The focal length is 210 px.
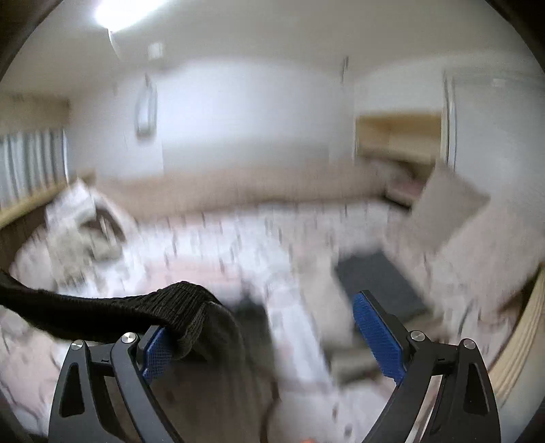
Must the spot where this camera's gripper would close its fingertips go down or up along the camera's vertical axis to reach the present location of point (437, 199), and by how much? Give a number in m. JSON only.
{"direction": "up", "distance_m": 0.197}

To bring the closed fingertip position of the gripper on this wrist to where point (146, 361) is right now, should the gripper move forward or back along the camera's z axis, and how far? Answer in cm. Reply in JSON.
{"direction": "back", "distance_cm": 7.2}

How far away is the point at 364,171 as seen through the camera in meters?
1.330

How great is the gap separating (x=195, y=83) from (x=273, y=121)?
23.51 inches

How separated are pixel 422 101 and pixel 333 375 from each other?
1.285 m

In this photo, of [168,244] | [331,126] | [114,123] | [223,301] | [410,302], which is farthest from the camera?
[331,126]

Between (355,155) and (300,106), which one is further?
(355,155)

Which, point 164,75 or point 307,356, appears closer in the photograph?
point 307,356

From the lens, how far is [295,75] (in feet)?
3.783

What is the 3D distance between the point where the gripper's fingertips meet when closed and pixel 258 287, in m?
0.469

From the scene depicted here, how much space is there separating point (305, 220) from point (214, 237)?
0.459m

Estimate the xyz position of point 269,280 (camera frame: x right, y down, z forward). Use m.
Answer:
(-0.016, 0.138, 0.610)

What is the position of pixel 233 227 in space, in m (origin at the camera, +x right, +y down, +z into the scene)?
(-0.196, -0.027, 0.977)

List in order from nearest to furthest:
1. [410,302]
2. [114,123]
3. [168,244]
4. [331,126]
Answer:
[410,302] < [168,244] < [114,123] < [331,126]

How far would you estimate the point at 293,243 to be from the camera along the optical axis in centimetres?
82.6

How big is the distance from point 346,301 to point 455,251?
0.525 m

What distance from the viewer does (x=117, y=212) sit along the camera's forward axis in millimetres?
805

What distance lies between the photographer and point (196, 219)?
1.079 metres

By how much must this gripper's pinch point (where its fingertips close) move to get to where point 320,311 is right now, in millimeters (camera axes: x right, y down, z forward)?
(83, 106, 229)

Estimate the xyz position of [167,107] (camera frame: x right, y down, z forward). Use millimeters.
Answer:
(-691, -814, 1047)

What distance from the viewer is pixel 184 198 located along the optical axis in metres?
1.039

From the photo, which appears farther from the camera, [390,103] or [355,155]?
[355,155]

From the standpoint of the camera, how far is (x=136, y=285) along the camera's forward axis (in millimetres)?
553

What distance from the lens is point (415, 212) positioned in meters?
0.871

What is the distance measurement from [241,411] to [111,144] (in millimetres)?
1591

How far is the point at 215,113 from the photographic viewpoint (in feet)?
3.787

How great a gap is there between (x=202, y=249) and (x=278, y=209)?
1.851 ft
